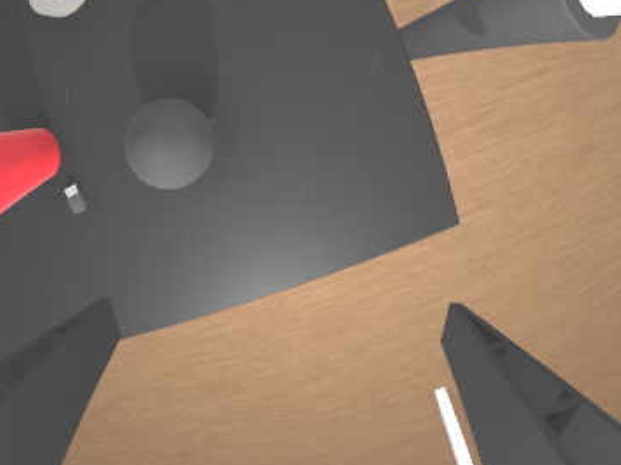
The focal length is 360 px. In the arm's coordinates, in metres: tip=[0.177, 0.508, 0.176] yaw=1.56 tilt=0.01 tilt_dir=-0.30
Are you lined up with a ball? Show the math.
Ball: pixel (169, 143)
Spot straight below the gripper: (295, 169)
Error right in the image ≈ -0.078 m
Error up in the image ≈ 0.034 m
Image right, in the arm's axes = (cos(yaw), sin(yaw)) = (cos(1.56), sin(1.56)) = (0.011, 1.000)
Image up, in the arm's axes = (-sin(yaw), cos(yaw)) = (-1.000, 0.011)
Move = error right * image right + error up * image up = -0.078 * (0.011, 1.000) + 0.034 * (-1.000, 0.011) = (-0.035, -0.078) m
Target = tip + move = (0.177, 0.508) + (-0.035, -0.078) = (0.142, 0.430) m
Distance to move = sqrt((-0.035)^2 + (-0.078)^2) = 0.085 m
Lined up (within 0.02 m)? 0.085 >= 0.02, so no
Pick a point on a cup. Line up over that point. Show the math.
Cup: pixel (0, 170)
Spot straight below the gripper: (295, 169)
Error right in the image ≈ -0.215 m
Error up in the image ≈ 0.030 m
Image right, in the arm's axes = (cos(yaw), sin(yaw)) = (cos(1.56), sin(1.56)) = (0.011, 1.000)
Image up, in the arm's axes = (-sin(yaw), cos(yaw)) = (-1.000, 0.011)
Move = error right * image right + error up * image up = -0.215 * (0.011, 1.000) + 0.030 * (-1.000, 0.011) = (-0.032, -0.215) m
Target = tip + move = (0.177, 0.508) + (-0.032, -0.215) = (0.145, 0.293) m
Distance to move = sqrt((-0.032)^2 + (-0.215)^2) = 0.217 m
Lined up to begin with (within 0.02 m)? 0.217 >= 0.02, so no
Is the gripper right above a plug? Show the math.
Plug: pixel (77, 200)
Spot straight below the gripper: (295, 169)
Error right in the image ≈ -0.205 m
Error up in the image ≈ -0.021 m
Image right, in the arm's axes = (cos(yaw), sin(yaw)) = (cos(1.56), sin(1.56)) = (0.011, 1.000)
Image up, in the arm's axes = (-sin(yaw), cos(yaw)) = (-1.000, 0.011)
Move = error right * image right + error up * image up = -0.205 * (0.011, 1.000) + (-0.021) * (-1.000, 0.011) = (0.019, -0.205) m
Target = tip + move = (0.177, 0.508) + (0.019, -0.205) = (0.196, 0.303) m
Distance to move = sqrt(0.019^2 + (-0.205)^2) = 0.206 m
Lined up (within 0.02 m)? 0.206 >= 0.02, so no
